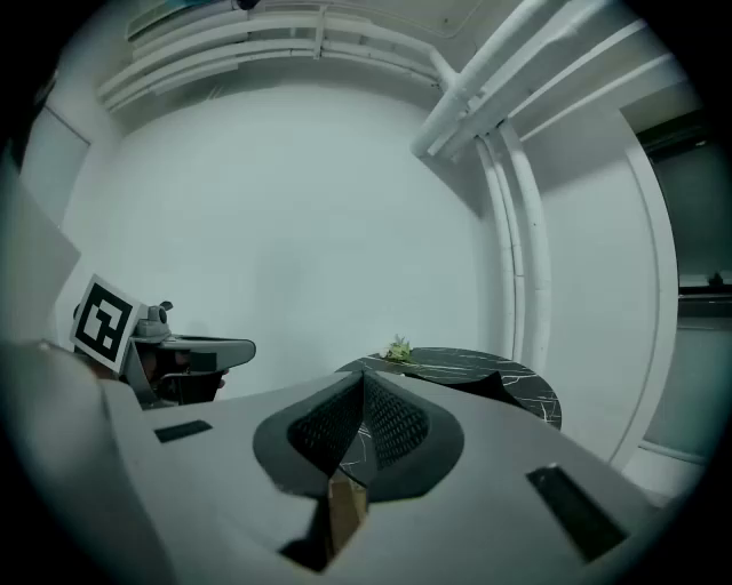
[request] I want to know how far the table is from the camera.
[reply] 0.56 m.
